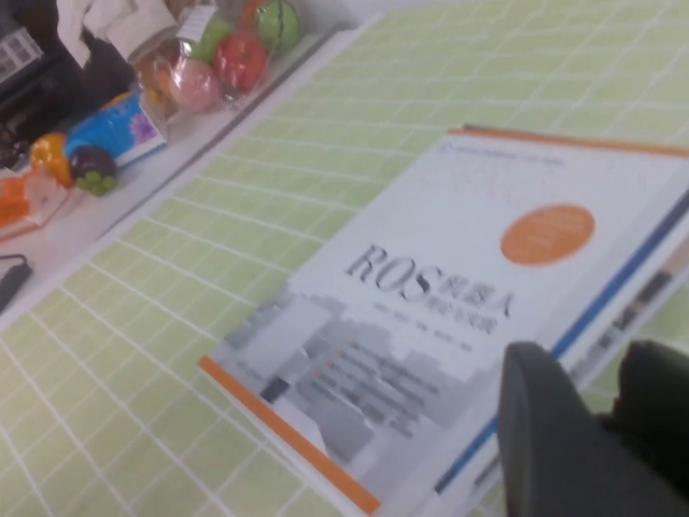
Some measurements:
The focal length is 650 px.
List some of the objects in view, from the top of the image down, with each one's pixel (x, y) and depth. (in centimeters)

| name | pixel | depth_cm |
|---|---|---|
| green fruit | [278, 23] | 102.0 |
| green fruit | [216, 29] | 97.9 |
| red apple | [241, 58] | 95.4 |
| pink fruit | [195, 86] | 96.6 |
| blue box | [127, 127] | 95.4 |
| orange plastic package | [30, 198] | 93.3 |
| white book | [375, 368] | 35.1 |

